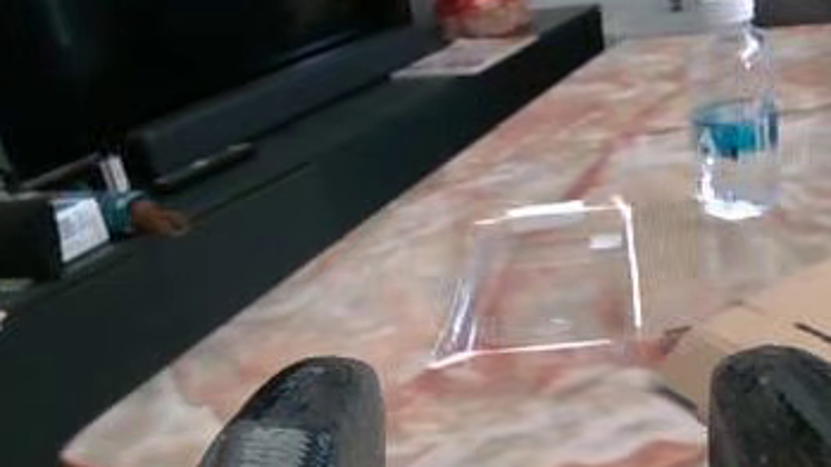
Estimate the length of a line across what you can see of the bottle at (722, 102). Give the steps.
Real span ≈ 4.7 cm
Edge pixels: (693, 105), (773, 99)
Span in the image = √((773 - 693)² + (105 - 99)²) = 80 px
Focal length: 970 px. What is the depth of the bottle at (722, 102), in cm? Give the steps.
Distance = focal length × real span / span in the image = 970 × 4.7 / 80 = 57.0 cm
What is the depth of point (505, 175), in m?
0.779
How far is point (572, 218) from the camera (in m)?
0.624
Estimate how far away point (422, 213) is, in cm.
72.8
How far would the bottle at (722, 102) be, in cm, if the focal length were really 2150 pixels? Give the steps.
Distance = focal length × real span / span in the image = 2150 × 4.7 / 80 = 126.3 cm
